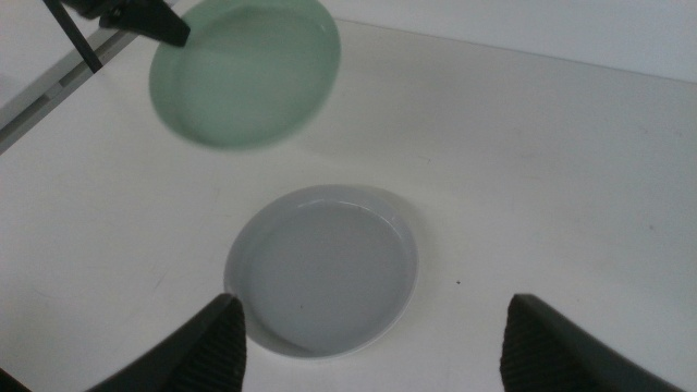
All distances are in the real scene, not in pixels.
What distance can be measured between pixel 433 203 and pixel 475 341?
14.9cm

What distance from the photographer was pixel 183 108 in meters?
0.456

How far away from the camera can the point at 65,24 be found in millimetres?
727

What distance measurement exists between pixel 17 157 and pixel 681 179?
79.2 cm

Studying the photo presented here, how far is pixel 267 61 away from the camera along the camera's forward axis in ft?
1.528

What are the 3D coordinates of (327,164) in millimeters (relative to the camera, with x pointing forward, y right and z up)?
(563, -16, 39)

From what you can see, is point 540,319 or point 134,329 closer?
point 540,319

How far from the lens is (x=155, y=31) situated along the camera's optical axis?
17.31 inches

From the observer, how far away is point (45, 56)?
0.824 meters

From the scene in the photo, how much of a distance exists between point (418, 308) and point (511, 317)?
33.3cm

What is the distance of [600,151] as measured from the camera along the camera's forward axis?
20.08 inches

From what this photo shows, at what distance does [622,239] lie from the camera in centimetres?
44.6

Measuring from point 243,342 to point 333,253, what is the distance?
0.367 m

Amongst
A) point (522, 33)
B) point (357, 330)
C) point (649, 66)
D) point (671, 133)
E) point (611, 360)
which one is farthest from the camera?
point (522, 33)

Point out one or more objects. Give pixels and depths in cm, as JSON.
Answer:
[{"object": "rail", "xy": [49, 92], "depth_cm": 80.7}, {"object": "grey bowl", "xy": [323, 267], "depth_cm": 47.5}]

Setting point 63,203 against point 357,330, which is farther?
point 63,203

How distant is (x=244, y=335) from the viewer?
117 millimetres

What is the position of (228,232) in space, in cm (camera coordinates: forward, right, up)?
(52.9, -12.1, -3.6)
